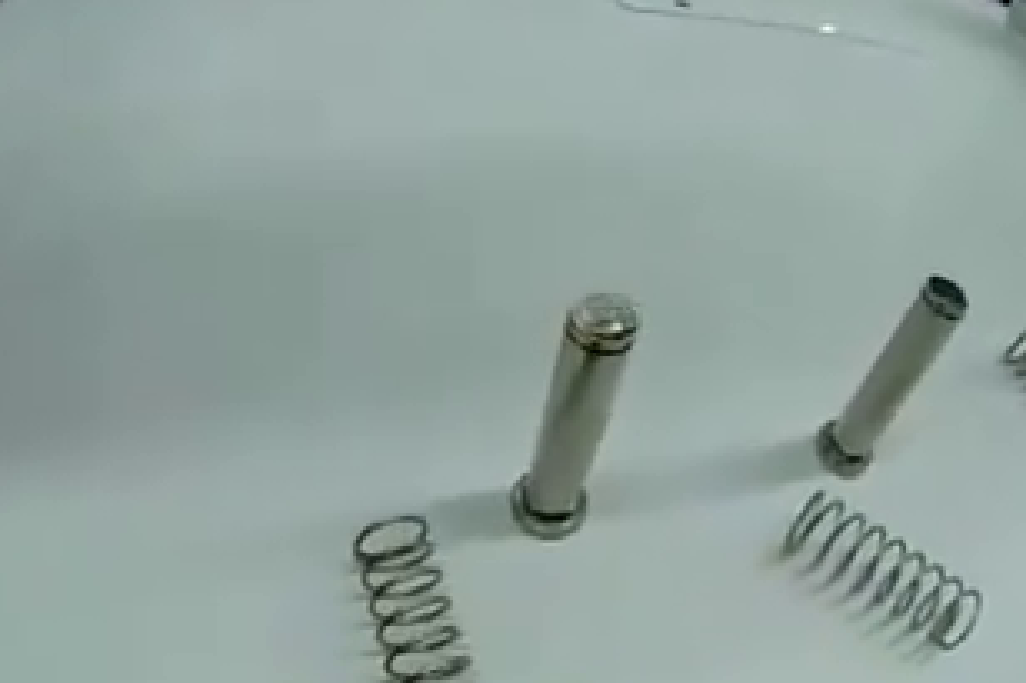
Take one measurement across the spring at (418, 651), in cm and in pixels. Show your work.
Actual span ≈ 1.7 cm
Opposite edges: (380, 661), (461, 641)
Apparent span = sqrt((461 - 380)^2 + (661 - 641)^2) = 83 px
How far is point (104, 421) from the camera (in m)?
0.16
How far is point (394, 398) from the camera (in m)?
0.17
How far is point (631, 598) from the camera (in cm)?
14.2
